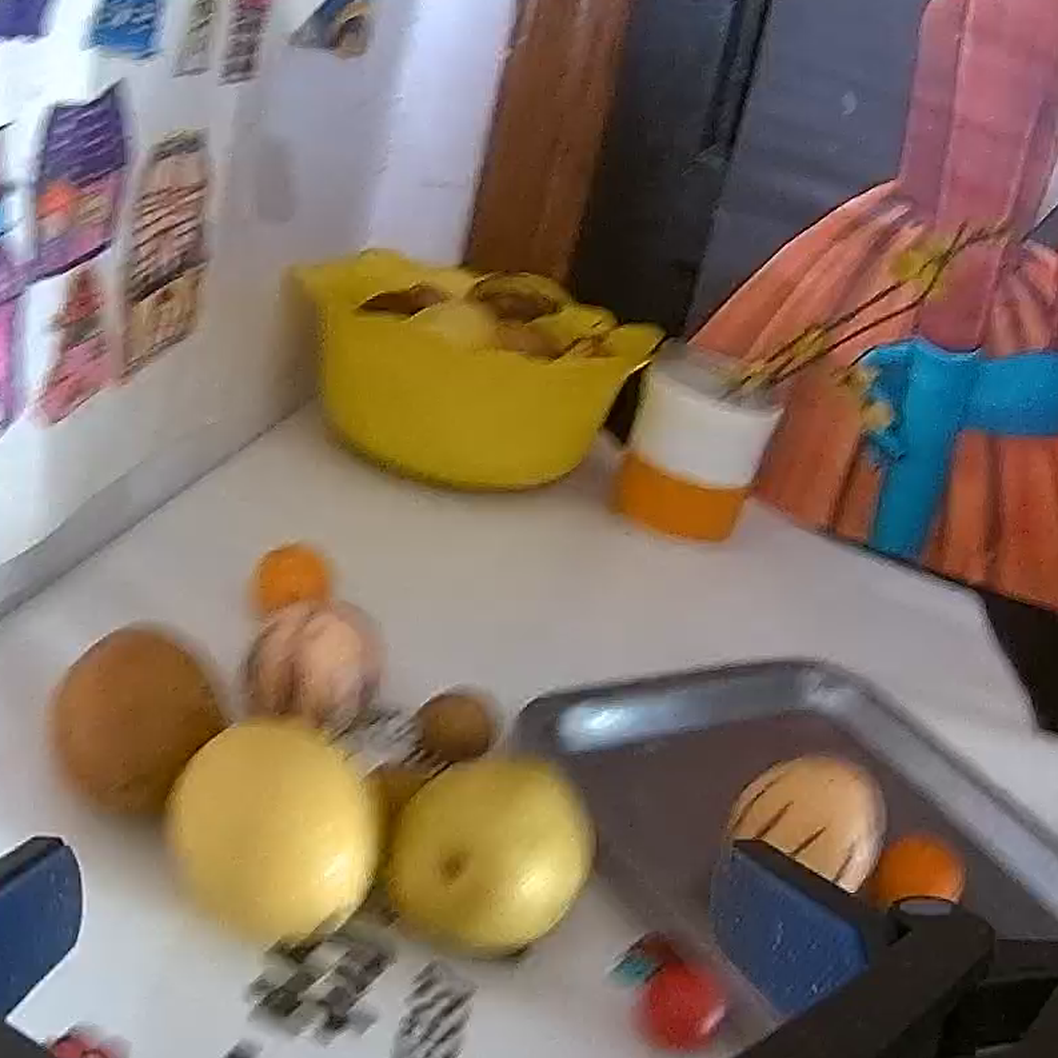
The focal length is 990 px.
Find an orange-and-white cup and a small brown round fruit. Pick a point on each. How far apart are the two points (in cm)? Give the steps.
Orange-and-white cup: pixel (695, 450), depth ≈ 53.5 cm
Small brown round fruit: pixel (132, 715), depth ≈ 26.9 cm
Gap across the image ≈ 26.9 cm
Depth gap = 53.5 − 26.9 = 26.6 cm
Total distance = √(gap across the image² + depth gap²) = √(26.9² + 26.6²) = 37.8 cm
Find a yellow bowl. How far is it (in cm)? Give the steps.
Pixel: (428, 407)
Opposite edges: (319, 339), (602, 421)
Size in pixels = √((602 − 319)² + (421 − 339)²) = 295 px
Actual size ≈ 16.6 cm
Depth = focal length × actual size / size in pixels = 990 × 16.6 / 295 = 55.7 cm
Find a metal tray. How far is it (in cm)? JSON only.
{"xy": [658, 757], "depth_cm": 37.7}
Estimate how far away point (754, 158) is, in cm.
77.1
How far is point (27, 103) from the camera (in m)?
0.26
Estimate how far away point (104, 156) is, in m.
0.31
